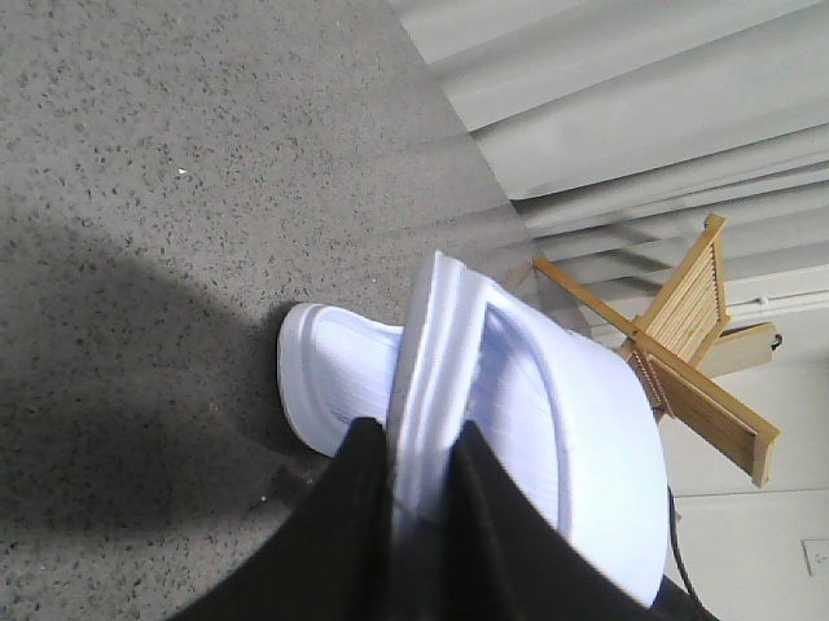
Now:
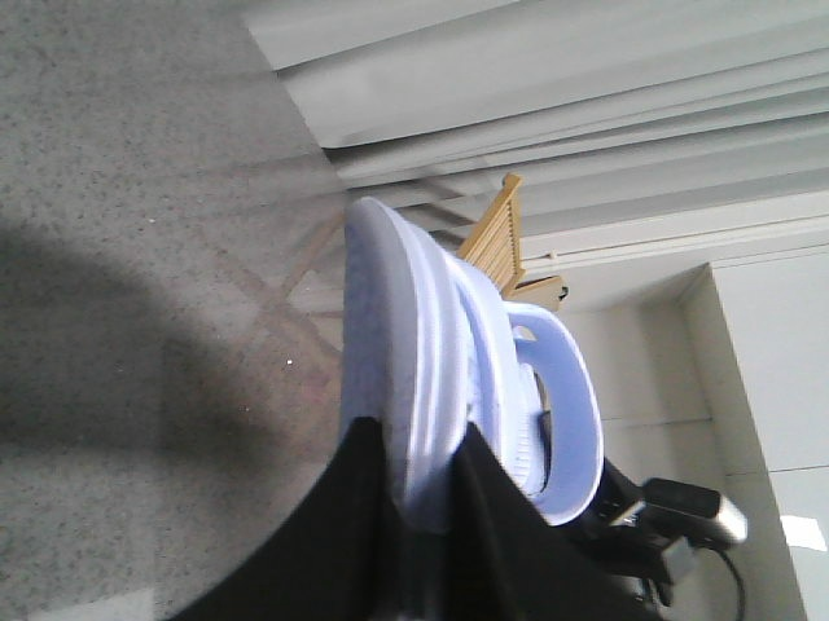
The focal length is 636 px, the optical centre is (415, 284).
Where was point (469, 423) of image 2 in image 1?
moved
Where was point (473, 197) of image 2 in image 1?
[668, 240]
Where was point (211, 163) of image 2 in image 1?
[419, 224]
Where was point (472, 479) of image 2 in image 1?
on the gripper
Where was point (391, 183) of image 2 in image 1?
[579, 230]
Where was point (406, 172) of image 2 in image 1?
[594, 219]
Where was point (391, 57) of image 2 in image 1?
[582, 108]
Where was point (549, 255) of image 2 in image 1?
[759, 300]
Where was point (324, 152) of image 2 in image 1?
[512, 204]
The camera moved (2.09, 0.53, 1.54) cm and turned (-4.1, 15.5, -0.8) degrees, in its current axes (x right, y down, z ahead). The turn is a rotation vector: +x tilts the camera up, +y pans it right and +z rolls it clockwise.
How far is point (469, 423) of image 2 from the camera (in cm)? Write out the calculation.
Same point in image 1: it moved, so can't triangulate
Depth by eye ≈ 10.9 cm
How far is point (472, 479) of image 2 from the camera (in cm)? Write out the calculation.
Same point in image 1: it moves with the camera, so can't triangulate
Depth by eye ≈ 9.0 cm
